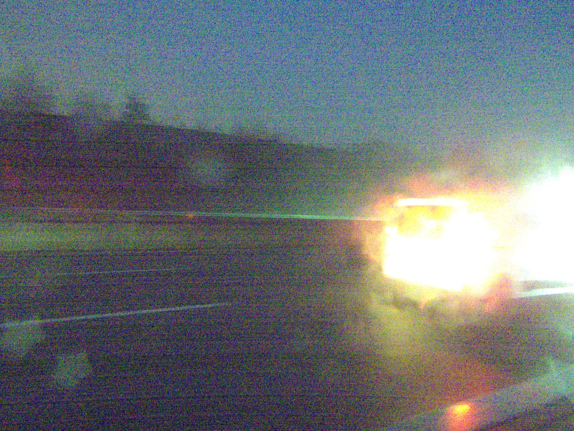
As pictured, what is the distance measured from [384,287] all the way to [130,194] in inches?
1532

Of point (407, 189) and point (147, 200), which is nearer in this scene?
point (407, 189)

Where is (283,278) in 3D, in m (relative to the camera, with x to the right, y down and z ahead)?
(-0.07, 1.35, 7.86)

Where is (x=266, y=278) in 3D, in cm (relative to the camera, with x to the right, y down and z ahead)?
(-45, 133, 770)

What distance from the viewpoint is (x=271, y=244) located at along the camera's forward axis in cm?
1580

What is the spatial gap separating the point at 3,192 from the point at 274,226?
33.1 m

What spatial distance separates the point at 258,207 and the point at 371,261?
131 ft

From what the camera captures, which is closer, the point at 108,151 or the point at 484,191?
the point at 484,191

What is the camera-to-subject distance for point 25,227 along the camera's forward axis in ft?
38.5

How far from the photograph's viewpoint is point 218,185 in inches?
1785

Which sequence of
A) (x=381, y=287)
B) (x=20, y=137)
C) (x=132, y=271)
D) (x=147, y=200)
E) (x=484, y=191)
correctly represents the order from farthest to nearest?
(x=20, y=137) > (x=147, y=200) > (x=132, y=271) > (x=484, y=191) > (x=381, y=287)

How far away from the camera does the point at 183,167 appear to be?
41.2 meters

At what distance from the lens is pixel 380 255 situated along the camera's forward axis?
14.5 feet

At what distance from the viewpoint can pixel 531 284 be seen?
5.65m

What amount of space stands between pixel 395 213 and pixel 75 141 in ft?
158

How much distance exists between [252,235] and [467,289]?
446 inches

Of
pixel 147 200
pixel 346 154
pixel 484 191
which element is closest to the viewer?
pixel 484 191

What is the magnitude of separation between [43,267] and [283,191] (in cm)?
4007

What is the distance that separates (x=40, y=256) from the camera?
9995 millimetres

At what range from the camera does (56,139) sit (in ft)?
139

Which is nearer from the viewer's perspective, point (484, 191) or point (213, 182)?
point (484, 191)

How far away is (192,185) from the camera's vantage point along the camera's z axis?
41.3 m

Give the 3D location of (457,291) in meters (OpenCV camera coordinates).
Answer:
(2.34, 0.99, 4.86)
